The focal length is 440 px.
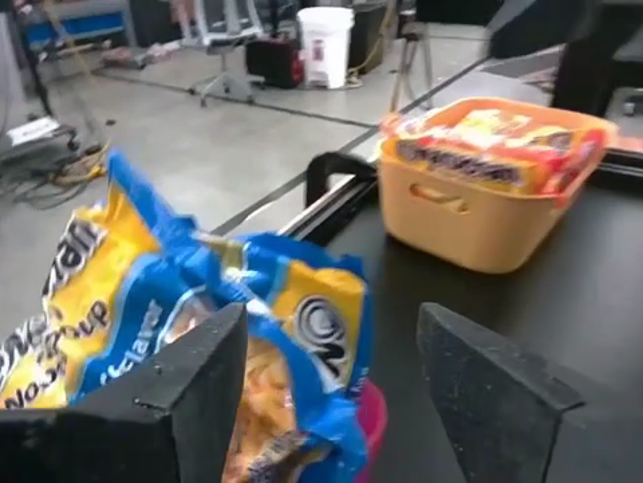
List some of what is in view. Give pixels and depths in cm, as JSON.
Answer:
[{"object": "packets", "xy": [197, 295], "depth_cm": 13.0}]

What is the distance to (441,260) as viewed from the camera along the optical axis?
35.9 centimetres

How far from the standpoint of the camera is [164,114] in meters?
3.180

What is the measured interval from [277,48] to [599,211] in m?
3.387

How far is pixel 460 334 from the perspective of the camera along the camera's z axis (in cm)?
8.7

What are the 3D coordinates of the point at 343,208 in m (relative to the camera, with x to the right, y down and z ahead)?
(0.020, -0.031, 0.411)

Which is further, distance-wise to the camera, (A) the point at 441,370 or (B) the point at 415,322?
(B) the point at 415,322

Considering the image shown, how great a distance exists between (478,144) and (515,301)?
115 millimetres

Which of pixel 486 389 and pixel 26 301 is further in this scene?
pixel 26 301

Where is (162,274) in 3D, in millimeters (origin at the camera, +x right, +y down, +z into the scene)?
(-49, 10, 130)

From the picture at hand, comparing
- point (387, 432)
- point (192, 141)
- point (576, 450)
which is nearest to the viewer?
point (576, 450)

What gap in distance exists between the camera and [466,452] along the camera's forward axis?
0.277ft

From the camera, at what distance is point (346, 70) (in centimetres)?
355.6

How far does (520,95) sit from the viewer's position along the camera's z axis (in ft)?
10.778

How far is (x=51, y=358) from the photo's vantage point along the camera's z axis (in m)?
0.138

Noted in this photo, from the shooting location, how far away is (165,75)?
158.73 inches

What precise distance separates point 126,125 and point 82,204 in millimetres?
1073

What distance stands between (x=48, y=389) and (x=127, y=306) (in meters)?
0.040
